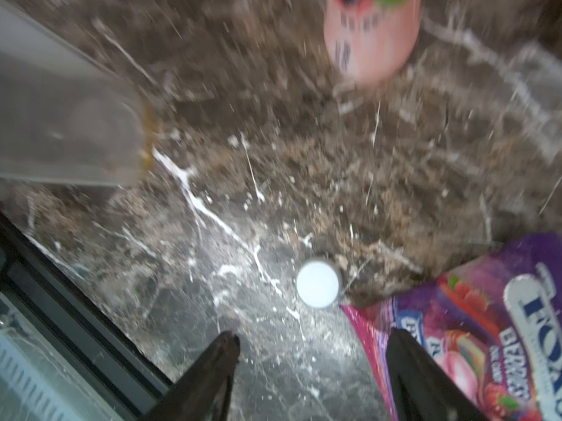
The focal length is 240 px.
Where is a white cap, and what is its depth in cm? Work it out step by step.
Location: (318, 279)
Endpoints: (310, 306), (326, 259)
Span in pixels = √((326 - 310)² + (306 - 259)²) = 50 px
True span ≈ 4.0 cm
Distance from the camera = focal length · true span / span in pixels = 240 · 4.0 / 50 = 19.2 cm
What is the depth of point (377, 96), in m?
0.21
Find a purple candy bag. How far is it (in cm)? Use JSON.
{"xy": [505, 320], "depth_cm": 15.6}
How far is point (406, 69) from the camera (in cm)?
20.6
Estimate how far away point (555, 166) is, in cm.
18.6
